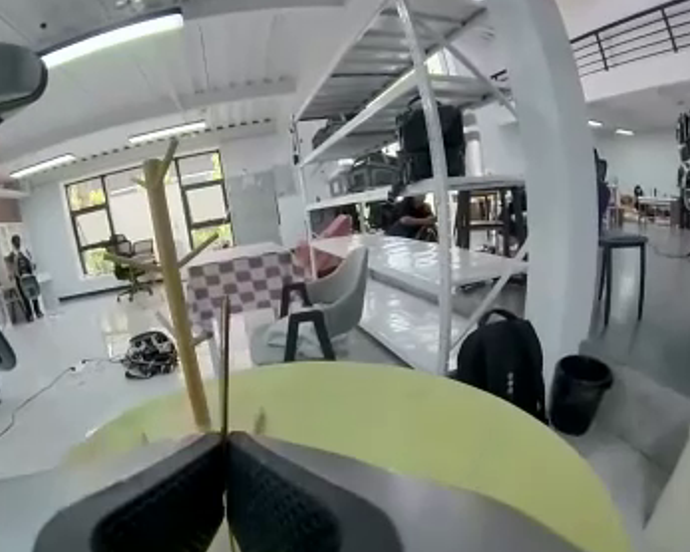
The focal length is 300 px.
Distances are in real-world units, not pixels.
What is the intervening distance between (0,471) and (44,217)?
15.482ft

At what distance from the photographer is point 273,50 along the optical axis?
2995 millimetres

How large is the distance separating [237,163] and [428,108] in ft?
14.112

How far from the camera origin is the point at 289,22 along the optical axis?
2.530m

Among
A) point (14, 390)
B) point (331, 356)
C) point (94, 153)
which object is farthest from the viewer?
point (94, 153)

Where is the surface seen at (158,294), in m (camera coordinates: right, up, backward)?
(-3.011, -0.294, -4.250)

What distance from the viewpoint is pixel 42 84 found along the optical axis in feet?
0.267

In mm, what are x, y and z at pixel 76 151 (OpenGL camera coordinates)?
(-3902, 2070, -3198)

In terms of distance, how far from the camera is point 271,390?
44.2 cm

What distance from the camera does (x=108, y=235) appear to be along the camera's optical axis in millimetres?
3874

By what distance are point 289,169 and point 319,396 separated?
17.091ft

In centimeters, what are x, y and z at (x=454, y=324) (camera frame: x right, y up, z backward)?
(69.9, -29.7, -197.8)

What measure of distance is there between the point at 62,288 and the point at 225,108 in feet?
13.929

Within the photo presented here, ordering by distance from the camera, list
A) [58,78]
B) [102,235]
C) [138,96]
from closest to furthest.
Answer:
[58,78]
[138,96]
[102,235]

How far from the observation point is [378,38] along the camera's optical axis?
149.4cm

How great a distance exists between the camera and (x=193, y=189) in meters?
4.367

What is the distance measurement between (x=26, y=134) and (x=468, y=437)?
5164 mm

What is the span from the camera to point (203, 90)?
3394 millimetres

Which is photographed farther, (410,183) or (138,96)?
(138,96)

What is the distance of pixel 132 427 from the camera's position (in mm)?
315

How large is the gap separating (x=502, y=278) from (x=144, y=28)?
2.687m

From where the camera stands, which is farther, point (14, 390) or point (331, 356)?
point (14, 390)

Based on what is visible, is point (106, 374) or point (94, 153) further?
point (94, 153)
